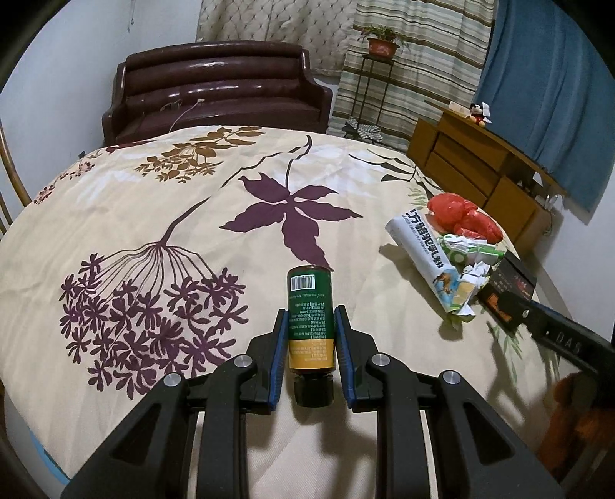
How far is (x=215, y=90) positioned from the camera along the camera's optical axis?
1504 millimetres

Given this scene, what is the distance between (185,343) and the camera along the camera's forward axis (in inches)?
4.57

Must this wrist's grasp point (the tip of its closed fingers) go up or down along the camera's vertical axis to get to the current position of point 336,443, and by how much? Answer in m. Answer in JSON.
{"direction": "down", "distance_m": 0.060}

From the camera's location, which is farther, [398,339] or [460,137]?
[460,137]

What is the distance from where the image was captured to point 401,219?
7.35 inches

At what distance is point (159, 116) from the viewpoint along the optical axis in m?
1.25

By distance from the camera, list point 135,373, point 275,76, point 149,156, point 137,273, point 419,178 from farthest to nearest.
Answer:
point 275,76
point 419,178
point 149,156
point 137,273
point 135,373

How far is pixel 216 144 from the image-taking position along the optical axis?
32.9 cm

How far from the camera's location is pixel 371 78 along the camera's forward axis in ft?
5.57

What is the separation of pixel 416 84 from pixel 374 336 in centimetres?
247.9

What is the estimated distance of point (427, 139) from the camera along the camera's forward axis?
159.6 cm

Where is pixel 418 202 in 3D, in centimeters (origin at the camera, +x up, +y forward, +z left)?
(7.0, 27.0, -13.4)

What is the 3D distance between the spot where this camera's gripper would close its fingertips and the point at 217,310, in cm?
5.7

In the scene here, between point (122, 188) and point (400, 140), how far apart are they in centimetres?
248.0

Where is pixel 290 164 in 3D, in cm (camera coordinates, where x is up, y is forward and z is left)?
(11.7, 27.7, 2.5)

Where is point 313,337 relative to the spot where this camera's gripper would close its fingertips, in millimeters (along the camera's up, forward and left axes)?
(-1, -30, -2)

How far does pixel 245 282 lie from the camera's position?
15.4 centimetres

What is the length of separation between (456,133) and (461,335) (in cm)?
173.1

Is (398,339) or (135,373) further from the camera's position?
(398,339)

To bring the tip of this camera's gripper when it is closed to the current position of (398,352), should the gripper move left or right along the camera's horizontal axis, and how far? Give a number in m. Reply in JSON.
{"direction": "right", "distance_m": 0.056}

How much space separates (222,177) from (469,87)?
248.5cm

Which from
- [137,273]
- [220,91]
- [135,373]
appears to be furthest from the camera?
[220,91]

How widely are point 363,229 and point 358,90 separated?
235.2 centimetres

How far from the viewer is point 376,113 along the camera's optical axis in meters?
1.92

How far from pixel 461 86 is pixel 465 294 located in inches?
97.14

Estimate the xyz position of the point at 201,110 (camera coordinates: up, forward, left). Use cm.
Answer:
(110.7, 137.6, 81.5)

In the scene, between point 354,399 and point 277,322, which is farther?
point 277,322
